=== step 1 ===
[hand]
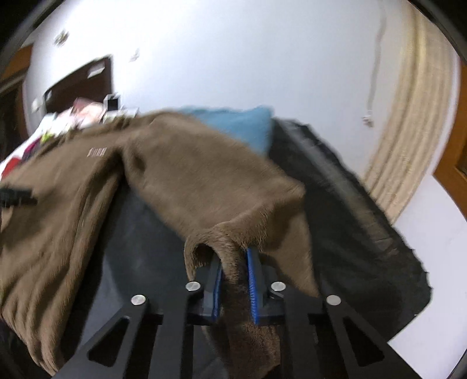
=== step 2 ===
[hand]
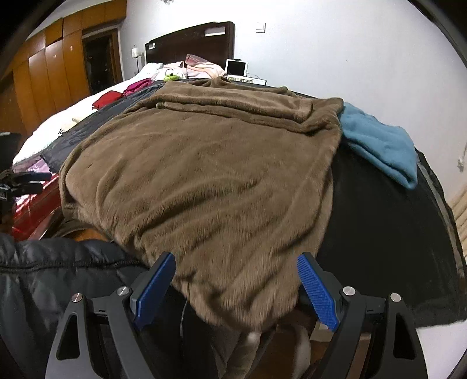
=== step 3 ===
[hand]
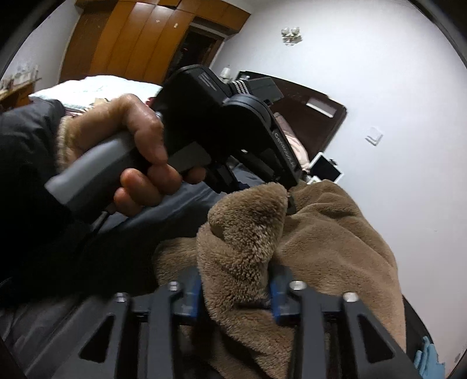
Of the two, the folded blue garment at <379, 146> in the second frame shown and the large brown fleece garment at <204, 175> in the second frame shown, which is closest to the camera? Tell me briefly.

Looks like the large brown fleece garment.

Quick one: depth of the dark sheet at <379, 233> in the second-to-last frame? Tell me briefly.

6.4 inches from the camera.

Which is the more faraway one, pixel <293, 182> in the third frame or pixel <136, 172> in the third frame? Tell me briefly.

Pixel <293, 182> in the third frame, it's more distant.

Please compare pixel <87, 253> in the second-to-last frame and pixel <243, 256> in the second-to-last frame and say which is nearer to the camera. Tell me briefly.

The closer one is pixel <243, 256> in the second-to-last frame.

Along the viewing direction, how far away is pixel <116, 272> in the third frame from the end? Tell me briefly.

It's roughly 5.0 inches from the lens.

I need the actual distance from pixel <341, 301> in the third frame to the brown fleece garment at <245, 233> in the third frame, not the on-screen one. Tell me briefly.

I'd say 2.2 inches.

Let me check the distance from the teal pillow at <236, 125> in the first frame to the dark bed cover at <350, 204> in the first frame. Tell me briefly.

Approximately 8.8 inches.

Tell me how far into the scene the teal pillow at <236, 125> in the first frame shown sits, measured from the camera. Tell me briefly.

11.1 inches.

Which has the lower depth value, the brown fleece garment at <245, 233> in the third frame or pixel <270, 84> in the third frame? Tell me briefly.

The brown fleece garment at <245, 233> in the third frame is nearer the lens.

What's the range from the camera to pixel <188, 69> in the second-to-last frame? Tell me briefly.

Approximately 50.7 inches.

